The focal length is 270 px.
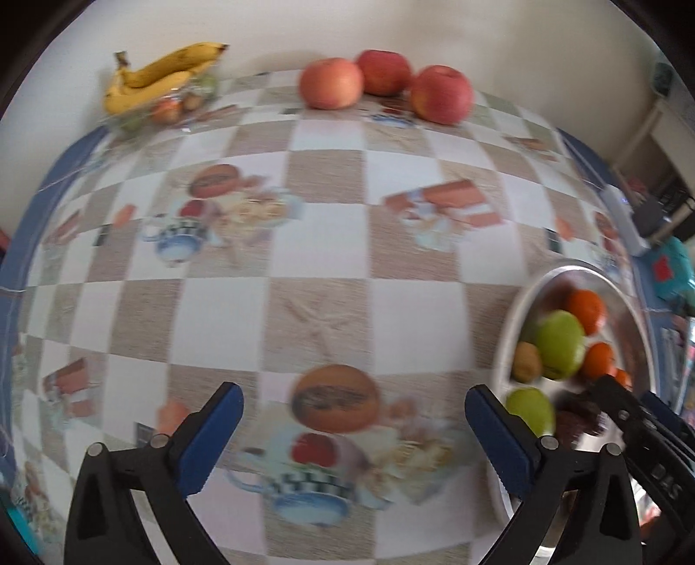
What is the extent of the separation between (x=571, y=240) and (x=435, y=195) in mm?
160

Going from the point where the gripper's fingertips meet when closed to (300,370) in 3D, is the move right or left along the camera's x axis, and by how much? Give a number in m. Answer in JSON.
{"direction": "left", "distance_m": 0.029}

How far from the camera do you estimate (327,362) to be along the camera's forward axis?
150 mm

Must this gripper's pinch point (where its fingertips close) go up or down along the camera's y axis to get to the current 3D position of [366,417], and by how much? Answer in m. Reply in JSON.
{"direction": "down", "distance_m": 0.028}

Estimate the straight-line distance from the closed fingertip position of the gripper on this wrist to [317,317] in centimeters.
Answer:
4.5

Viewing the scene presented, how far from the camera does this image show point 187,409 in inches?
5.19

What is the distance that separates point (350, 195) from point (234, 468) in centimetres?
20.1

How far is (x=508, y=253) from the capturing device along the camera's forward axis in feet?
0.61

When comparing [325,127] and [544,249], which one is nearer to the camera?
[544,249]

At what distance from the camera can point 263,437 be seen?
131 mm

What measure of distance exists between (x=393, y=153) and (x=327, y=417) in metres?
0.21

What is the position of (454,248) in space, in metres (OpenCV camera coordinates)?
(0.075, -0.042, 0.182)

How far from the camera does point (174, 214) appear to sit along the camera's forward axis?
0.18 meters

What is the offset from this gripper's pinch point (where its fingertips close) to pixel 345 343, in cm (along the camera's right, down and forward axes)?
(-0.4, -1.2, 2.5)

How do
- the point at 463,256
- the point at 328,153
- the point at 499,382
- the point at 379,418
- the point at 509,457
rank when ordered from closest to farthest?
the point at 509,457 < the point at 499,382 < the point at 379,418 < the point at 463,256 < the point at 328,153

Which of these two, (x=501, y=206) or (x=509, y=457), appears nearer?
(x=509, y=457)

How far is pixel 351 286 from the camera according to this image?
0.17 meters

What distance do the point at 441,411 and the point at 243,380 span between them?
118 millimetres

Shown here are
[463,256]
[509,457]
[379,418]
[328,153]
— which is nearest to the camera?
[509,457]

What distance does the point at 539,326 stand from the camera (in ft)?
0.52

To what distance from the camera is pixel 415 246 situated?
0.18m

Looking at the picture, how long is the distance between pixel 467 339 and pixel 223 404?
14.4 centimetres

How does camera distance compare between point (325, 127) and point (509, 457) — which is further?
point (325, 127)

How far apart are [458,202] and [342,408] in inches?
6.97

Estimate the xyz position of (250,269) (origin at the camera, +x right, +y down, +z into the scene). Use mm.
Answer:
(-67, -24, 167)

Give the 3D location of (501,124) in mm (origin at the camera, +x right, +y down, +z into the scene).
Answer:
(213, -258, 271)

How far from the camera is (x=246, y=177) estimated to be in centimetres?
19.3
